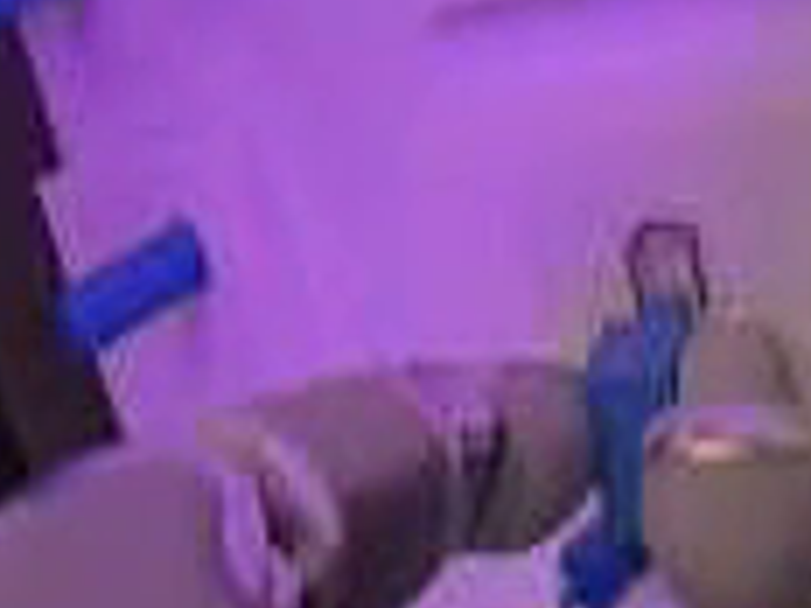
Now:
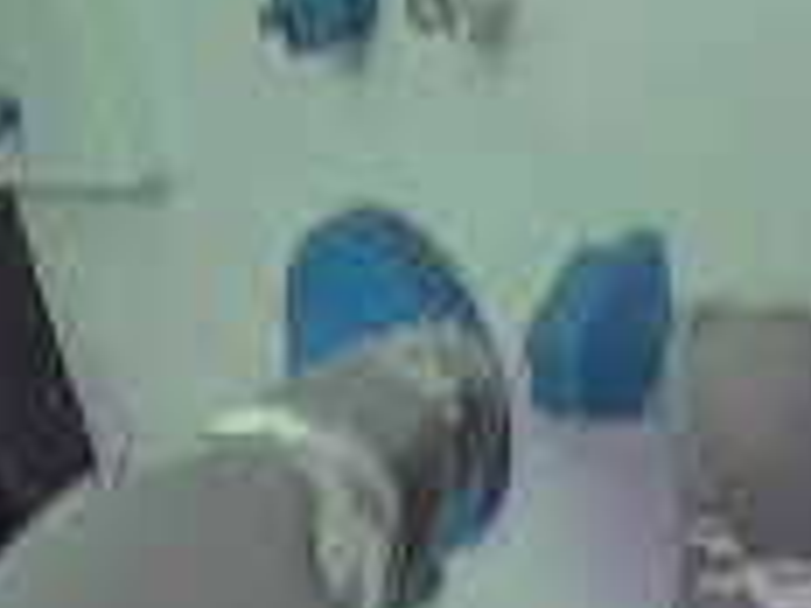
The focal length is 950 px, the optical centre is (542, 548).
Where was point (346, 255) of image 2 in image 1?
out of view
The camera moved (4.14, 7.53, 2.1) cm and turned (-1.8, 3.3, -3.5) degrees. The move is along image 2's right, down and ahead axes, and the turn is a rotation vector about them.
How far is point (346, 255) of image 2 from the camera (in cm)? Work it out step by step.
Same point in image 1: out of view, so can't triangulate
Depth: about 18.3 cm
